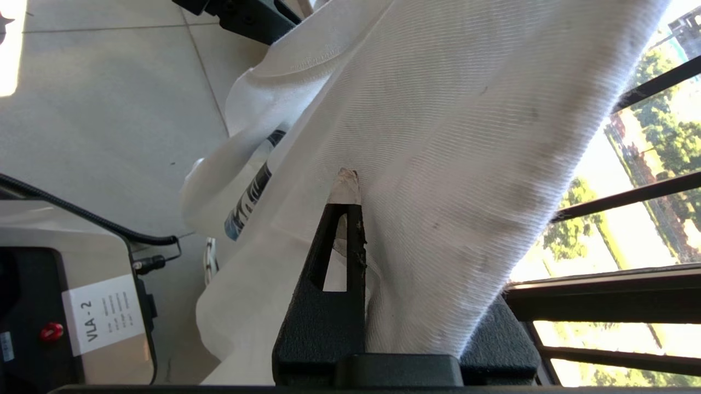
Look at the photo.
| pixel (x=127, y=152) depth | 84.0 cm |
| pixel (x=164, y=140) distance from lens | 88.9 cm |
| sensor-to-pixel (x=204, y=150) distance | 93.2 cm |
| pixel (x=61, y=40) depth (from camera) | 84.8 cm |
